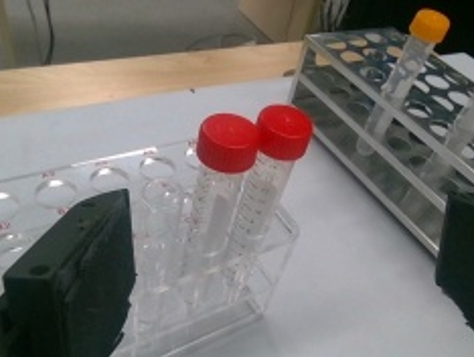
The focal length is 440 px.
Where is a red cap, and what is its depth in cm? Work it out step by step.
Position in the image: (227, 145)
Endpoints: (197, 143), (256, 143)
Size in the image = 256 − 197 = 59 px
Actual size ≈ 2.0 cm
Distance = focal length × actual size ÷ size in the image = 440 × 2.0 ÷ 59 = 14.9 cm
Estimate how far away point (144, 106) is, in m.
0.367
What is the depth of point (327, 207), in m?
0.322
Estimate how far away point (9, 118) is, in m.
0.327
